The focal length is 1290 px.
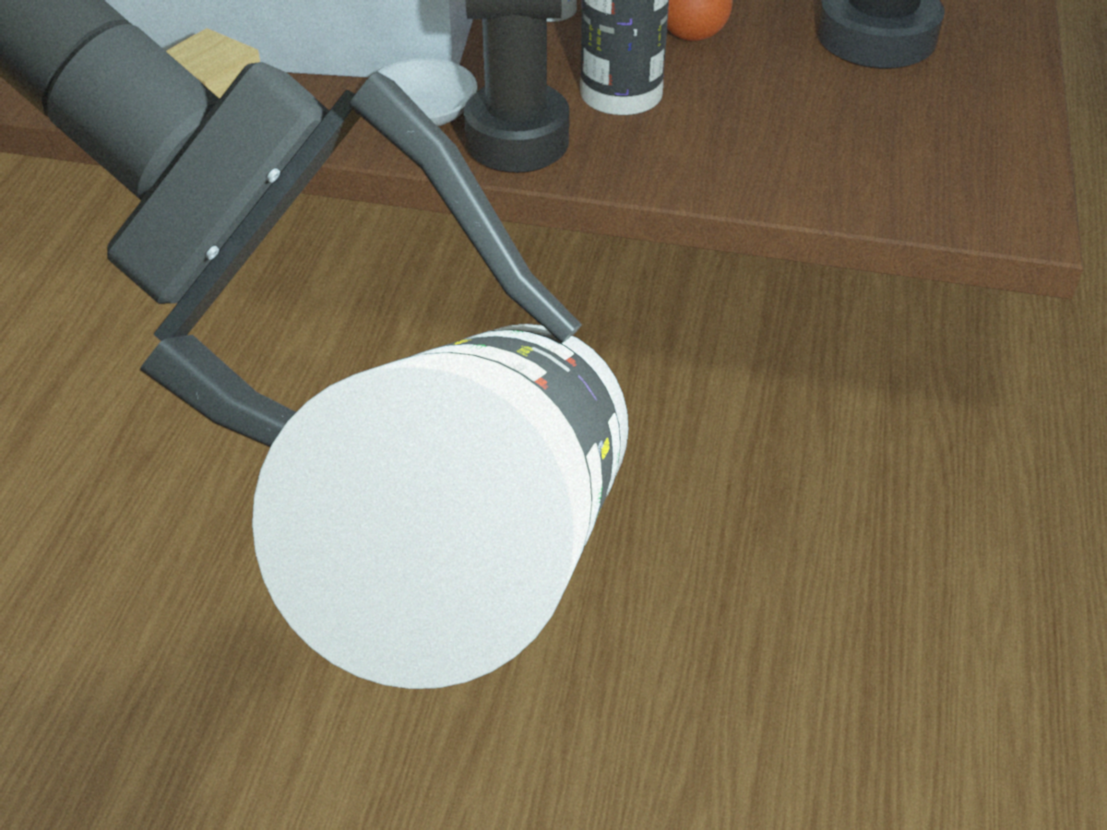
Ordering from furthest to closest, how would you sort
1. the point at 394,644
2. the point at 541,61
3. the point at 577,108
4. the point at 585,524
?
the point at 577,108 → the point at 541,61 → the point at 585,524 → the point at 394,644

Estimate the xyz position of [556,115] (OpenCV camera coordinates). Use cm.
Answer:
(0.2, -21.2, 91.4)

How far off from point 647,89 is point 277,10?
288 mm

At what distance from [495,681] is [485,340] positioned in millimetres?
1270

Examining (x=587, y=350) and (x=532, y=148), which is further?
(x=532, y=148)

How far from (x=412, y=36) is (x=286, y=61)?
10.7 centimetres

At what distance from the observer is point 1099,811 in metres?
1.485

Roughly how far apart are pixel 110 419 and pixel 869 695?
3.767 feet

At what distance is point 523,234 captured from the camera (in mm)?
2218

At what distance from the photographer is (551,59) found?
1031 mm

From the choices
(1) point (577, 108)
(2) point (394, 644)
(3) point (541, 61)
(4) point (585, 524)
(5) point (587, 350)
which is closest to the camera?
(2) point (394, 644)

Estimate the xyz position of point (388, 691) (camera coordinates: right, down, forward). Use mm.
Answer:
(-204, 342, 1593)

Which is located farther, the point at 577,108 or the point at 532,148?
the point at 577,108

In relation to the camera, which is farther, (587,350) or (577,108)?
(577,108)

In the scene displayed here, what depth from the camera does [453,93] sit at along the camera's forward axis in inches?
38.75

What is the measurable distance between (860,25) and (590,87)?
0.219 meters

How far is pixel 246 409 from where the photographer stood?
0.444 meters

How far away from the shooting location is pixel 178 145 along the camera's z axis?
431 millimetres

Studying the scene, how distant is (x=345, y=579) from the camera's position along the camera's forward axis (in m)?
0.302

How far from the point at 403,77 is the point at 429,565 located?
755 millimetres

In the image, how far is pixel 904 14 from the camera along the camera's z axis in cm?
100.8

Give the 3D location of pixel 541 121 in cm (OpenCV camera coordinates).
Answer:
(-0.9, -20.7, 90.9)

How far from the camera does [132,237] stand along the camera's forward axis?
1.433ft
